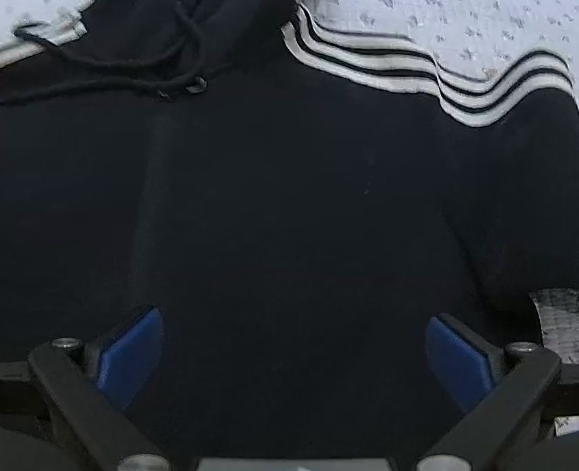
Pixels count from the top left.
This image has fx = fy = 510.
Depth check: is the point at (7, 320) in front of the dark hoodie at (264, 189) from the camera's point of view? Yes
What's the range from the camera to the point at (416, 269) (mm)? 308 mm
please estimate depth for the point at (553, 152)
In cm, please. 29.6 cm
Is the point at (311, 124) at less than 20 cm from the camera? No
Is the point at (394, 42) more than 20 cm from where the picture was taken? Yes
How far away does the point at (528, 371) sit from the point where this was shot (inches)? 3.4 in
